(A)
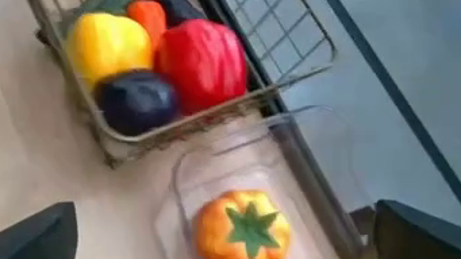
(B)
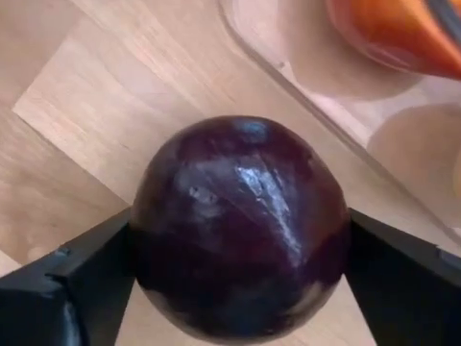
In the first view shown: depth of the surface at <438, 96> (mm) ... 1763
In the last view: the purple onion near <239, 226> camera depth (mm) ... 75
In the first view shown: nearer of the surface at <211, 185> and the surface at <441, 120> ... surface at <211, 185>
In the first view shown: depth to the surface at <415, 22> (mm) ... 1917
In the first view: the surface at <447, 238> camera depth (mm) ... 86
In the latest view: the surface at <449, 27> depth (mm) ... 84
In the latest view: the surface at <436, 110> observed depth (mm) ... 131
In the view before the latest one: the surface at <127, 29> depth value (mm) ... 377
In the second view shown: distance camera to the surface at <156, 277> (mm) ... 81
